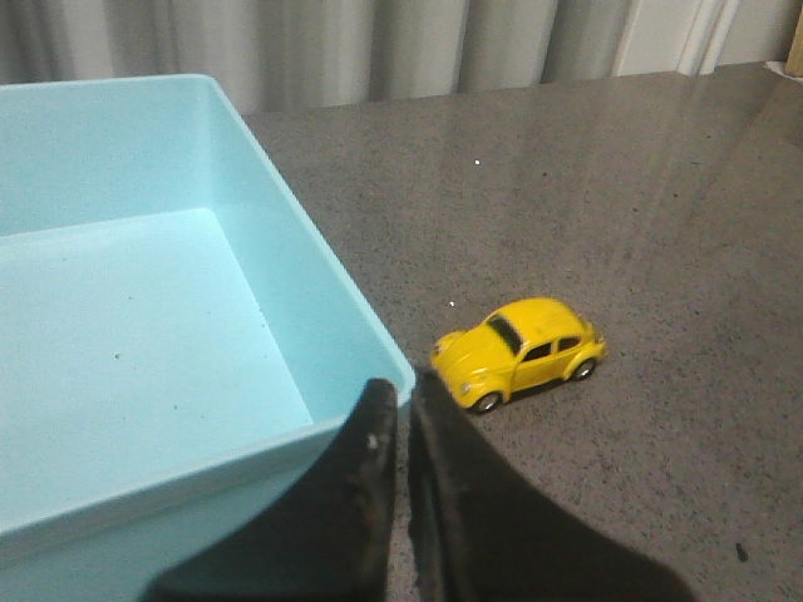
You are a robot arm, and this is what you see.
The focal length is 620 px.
Which side of the frame, right or left, holds the blue box at x=191, y=344? Left
Are both of these false from the camera's view: 'the yellow beetle is right of the gripper' and 'the gripper is left of the yellow beetle'? No
After mirroring the image top-to-bottom, on which side of the gripper, left or right, would the yellow beetle sit? Right
To remove the part of the blue box at x=191, y=344 from the shot by discarding one half, right or left, which half goes? Left
